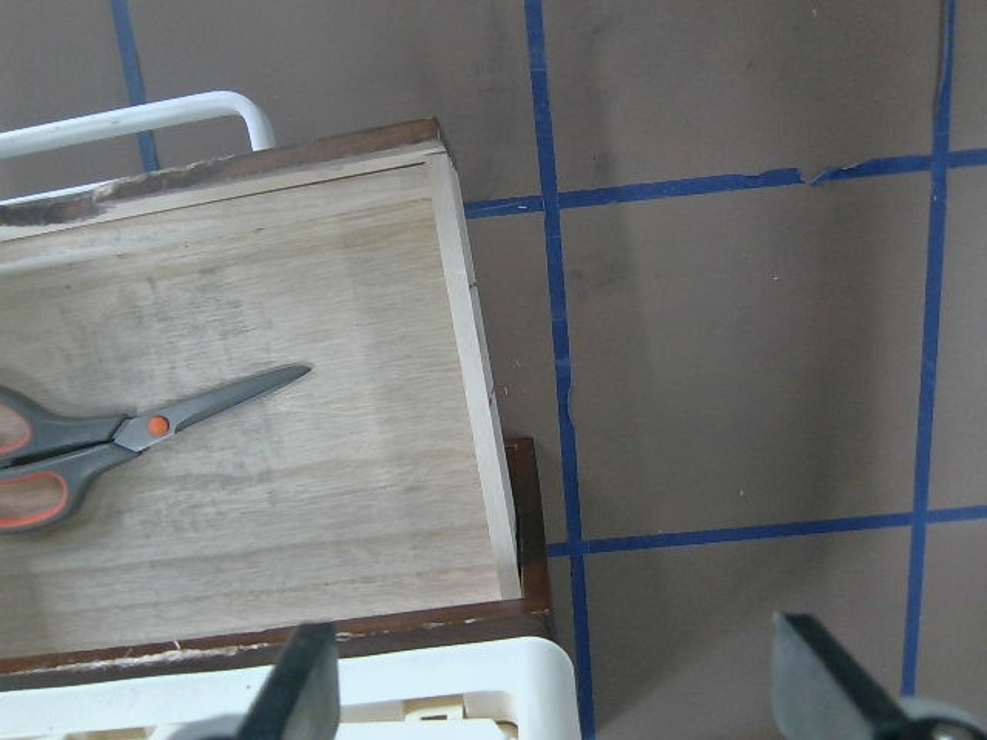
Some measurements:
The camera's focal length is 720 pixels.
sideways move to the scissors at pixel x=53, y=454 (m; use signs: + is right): -0.23
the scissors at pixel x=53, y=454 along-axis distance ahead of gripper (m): 0.19
